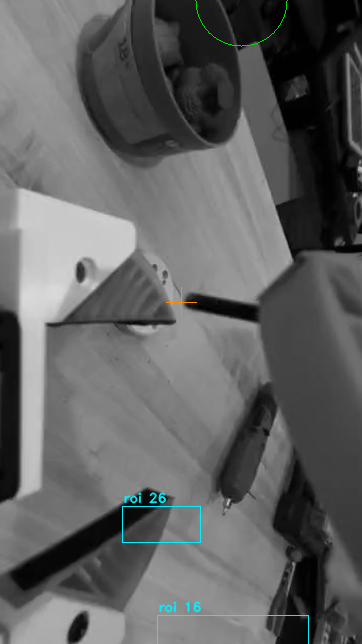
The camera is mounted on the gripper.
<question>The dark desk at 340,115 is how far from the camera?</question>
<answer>52.1 inches.</answer>
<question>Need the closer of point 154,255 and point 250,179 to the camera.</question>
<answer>Point 154,255.</answer>
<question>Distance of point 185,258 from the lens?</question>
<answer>19.0 inches.</answer>
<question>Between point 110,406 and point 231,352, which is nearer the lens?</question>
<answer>Point 110,406.</answer>
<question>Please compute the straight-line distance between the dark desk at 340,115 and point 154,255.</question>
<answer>50.3 inches.</answer>
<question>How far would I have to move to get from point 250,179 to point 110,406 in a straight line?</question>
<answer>17.0 inches.</answer>
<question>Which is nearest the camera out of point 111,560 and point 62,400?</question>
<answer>Point 111,560.</answer>
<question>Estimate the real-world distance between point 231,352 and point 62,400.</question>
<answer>12.2 inches.</answer>
